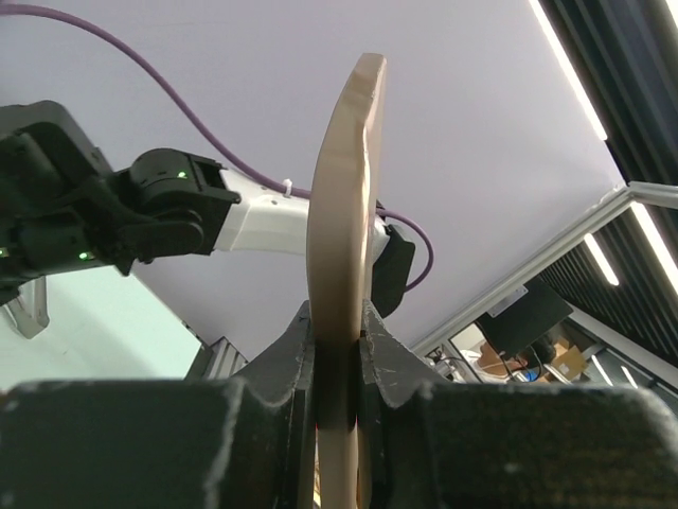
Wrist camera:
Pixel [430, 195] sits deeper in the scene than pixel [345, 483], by seven hundred sixty-six millimetres.
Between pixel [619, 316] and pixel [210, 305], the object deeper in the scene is pixel [619, 316].
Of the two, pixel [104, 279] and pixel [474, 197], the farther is pixel [474, 197].
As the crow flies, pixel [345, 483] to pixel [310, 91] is seven hundred eighty-one millimetres.
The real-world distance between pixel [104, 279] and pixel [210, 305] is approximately two hundred thirty-eight millimetres.
